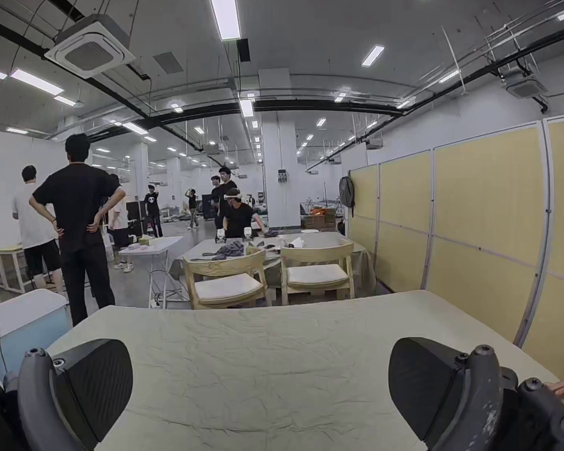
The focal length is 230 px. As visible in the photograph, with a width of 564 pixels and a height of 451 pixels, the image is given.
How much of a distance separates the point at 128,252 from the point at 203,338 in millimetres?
1230

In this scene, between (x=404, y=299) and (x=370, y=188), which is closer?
(x=404, y=299)

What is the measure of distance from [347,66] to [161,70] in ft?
19.284

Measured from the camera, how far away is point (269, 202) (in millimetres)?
6847

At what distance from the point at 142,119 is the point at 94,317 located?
21.462 ft

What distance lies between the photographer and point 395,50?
477.4cm

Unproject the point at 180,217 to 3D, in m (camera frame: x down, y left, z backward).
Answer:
(-0.278, 3.455, -7.207)

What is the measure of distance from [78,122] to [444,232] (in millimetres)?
9737

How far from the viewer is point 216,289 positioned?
1.528m

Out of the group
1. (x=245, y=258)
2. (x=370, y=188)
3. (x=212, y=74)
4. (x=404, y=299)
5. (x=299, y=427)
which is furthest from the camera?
(x=212, y=74)

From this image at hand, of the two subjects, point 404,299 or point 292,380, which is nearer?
point 292,380

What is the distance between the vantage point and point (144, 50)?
13.410 ft

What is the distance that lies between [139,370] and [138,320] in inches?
16.73

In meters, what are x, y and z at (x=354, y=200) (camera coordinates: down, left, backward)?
(-0.369, -1.074, -3.247)

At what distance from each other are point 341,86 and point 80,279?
28.100ft

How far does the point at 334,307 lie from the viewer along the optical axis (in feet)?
3.673

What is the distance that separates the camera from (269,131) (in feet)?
21.811

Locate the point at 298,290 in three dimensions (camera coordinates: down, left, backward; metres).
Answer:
(0.477, -0.123, -1.633)

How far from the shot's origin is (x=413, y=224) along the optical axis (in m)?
1.831

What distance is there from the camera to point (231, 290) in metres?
1.510

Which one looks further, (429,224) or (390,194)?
(390,194)

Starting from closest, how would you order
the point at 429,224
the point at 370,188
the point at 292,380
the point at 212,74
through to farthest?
the point at 292,380 < the point at 429,224 < the point at 370,188 < the point at 212,74

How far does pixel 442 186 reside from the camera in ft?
4.616
